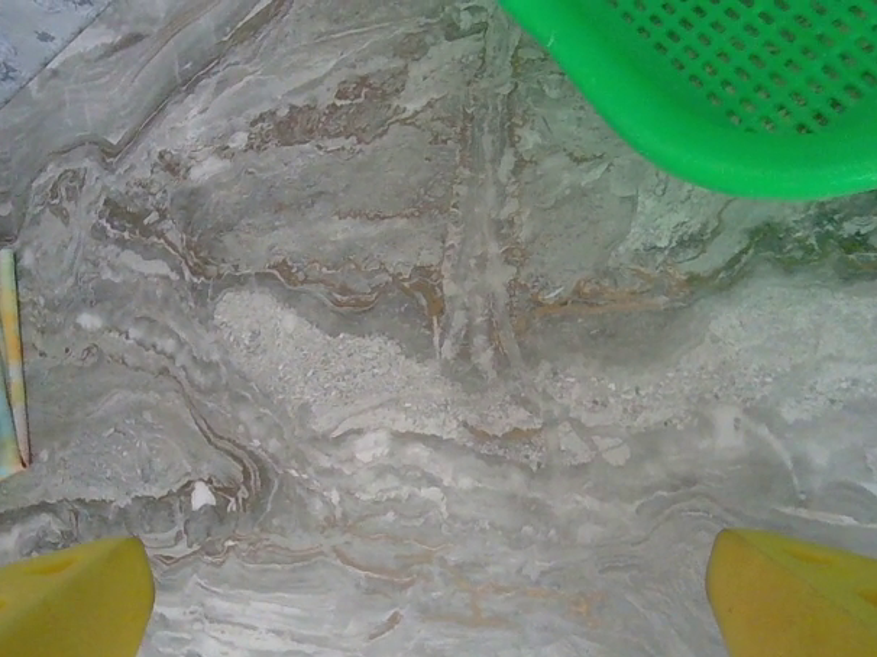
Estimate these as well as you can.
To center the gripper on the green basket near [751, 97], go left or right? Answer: Right.
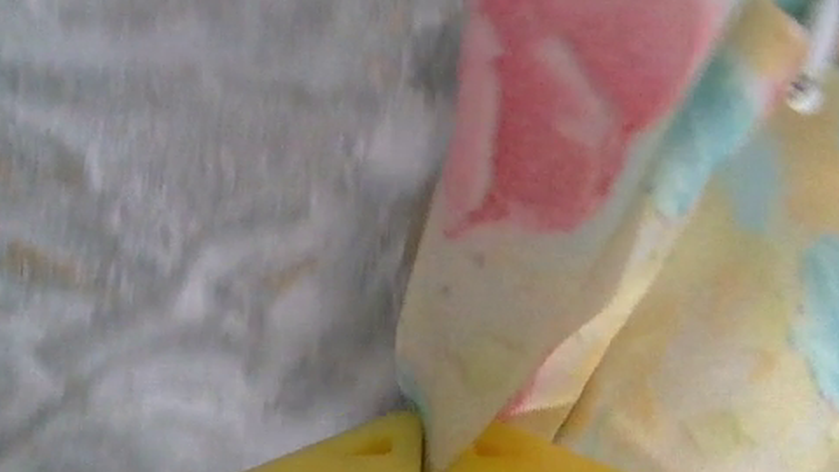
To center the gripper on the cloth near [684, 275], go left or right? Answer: Right.
